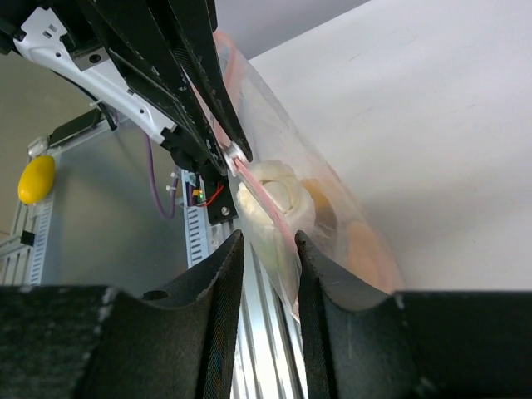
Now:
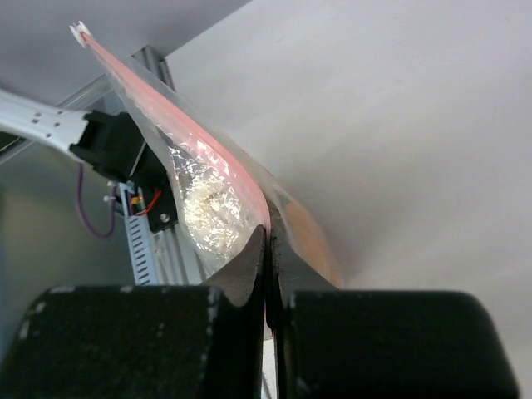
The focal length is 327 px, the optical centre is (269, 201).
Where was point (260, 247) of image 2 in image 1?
on the gripper
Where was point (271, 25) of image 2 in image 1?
[344, 43]
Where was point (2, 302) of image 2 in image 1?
[57, 274]
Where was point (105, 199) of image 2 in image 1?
[167, 188]
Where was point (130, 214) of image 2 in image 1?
[189, 205]
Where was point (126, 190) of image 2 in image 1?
[188, 183]
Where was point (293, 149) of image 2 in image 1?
[358, 159]
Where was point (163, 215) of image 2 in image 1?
[224, 208]
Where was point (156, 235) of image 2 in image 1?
[214, 227]
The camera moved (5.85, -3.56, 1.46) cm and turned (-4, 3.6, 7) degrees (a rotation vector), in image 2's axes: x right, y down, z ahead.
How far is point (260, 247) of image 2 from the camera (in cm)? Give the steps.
Match in image 1: it moves with the camera, so can't triangulate
Estimated depth ≈ 12.2 cm
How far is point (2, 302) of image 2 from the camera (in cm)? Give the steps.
Match in image 1: (57, 274)
Lens distortion: small
Without the rotation = (57, 274) rotated by (4, -3.6, -7) degrees = (40, 280)
Parallax in x = 40 − 2 = 38 px
Pixels from centre = 40 − 269 = -229 px
Depth = (focal length × move right − pixels from centre × move ahead) ÷ parallax = (327 × 5.85 − (-229) × 1.46) ÷ 38 = (1912.95 − (-334.34)) ÷ 38 = 2247.29 ÷ 38 = 59.1 cm
